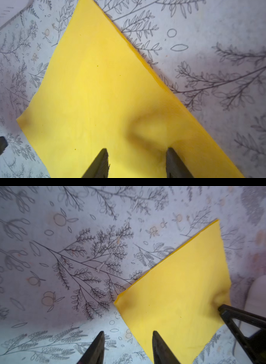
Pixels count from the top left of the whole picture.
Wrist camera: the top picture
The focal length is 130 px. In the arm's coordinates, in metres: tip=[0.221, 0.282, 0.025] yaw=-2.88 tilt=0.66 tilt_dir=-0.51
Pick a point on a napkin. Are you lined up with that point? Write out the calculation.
Napkin: pixel (107, 93)
Spot straight below the gripper: (142, 150)
Offset right in the image ≈ -0.036 m
Offset up in the image ≈ 0.041 m
Image right, in the arm's axes = (cos(yaw), sin(yaw)) = (cos(-2.88), sin(-2.88)) = (-0.966, -0.259)
Image up, in the arm's axes = (-sin(yaw), cos(yaw)) = (0.259, -0.966)
Move = offset right * image right + offset up * image up = -0.036 * (-0.966, -0.259) + 0.041 * (0.259, -0.966) = (0.045, -0.030) m
Target = tip + move = (0.221, 0.282) + (0.045, -0.030) = (0.266, 0.252) m
Distance to move = sqrt(0.045^2 + (-0.030)^2) = 0.054 m
Lined up (within 0.02 m)? 0.054 >= 0.02, so no
